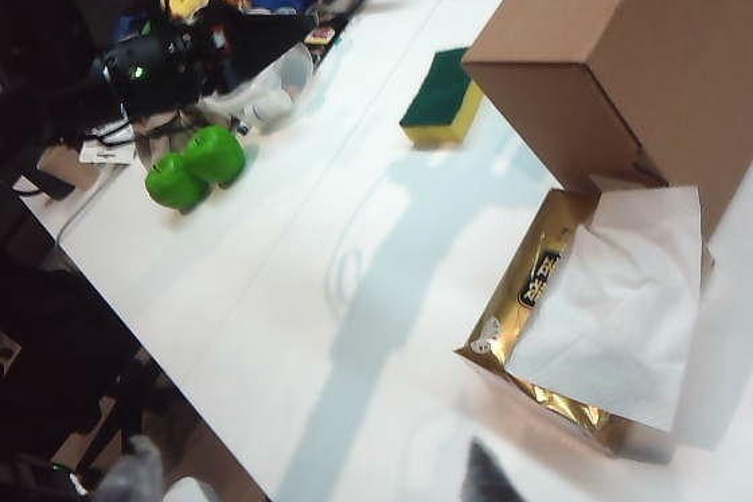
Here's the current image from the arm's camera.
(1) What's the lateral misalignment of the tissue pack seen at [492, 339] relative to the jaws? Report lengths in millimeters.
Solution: 77 millimeters to the right
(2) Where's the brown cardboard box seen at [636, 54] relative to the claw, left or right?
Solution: right
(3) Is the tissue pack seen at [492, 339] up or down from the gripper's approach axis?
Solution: down
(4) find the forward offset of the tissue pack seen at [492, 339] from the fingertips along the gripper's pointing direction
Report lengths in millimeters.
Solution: ~216 millimeters
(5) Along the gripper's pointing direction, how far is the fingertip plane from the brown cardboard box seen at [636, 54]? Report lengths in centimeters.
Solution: ~24.4 centimeters
